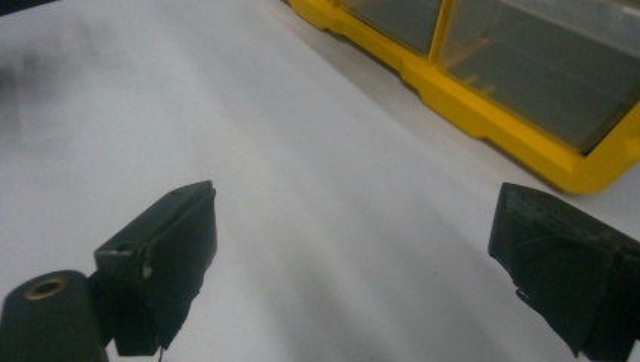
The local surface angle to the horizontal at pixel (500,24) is 88°.
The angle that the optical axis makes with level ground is 54°.
